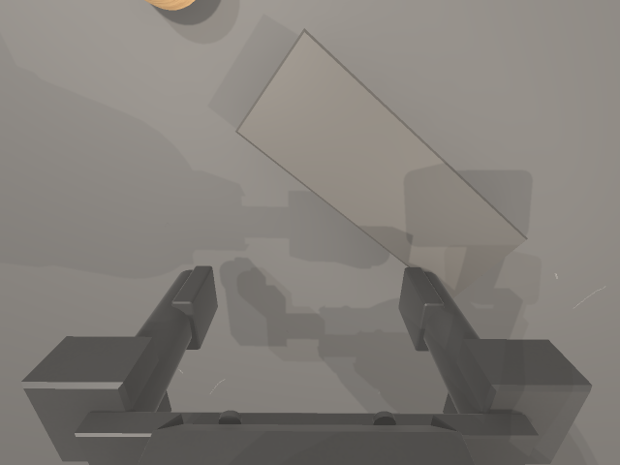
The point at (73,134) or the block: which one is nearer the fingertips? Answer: the block
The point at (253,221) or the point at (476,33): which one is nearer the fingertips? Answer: the point at (253,221)
